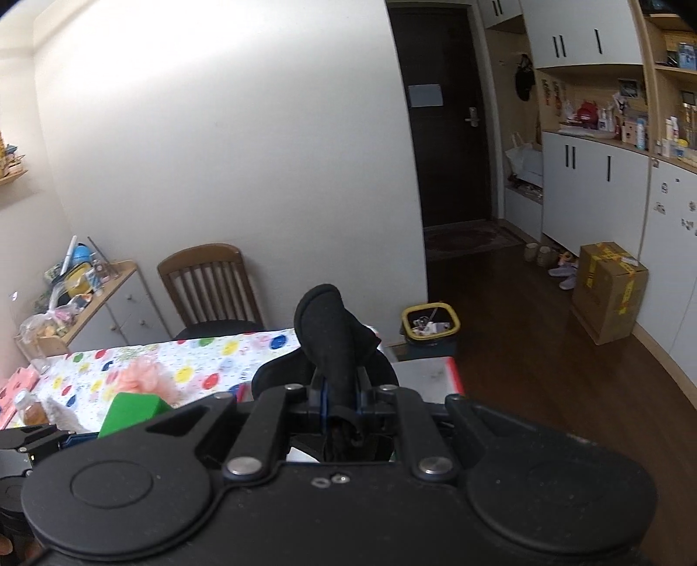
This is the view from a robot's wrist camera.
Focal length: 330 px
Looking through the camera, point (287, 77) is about 3 ft away.
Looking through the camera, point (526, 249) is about 7 ft away.
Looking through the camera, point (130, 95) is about 3 ft away.
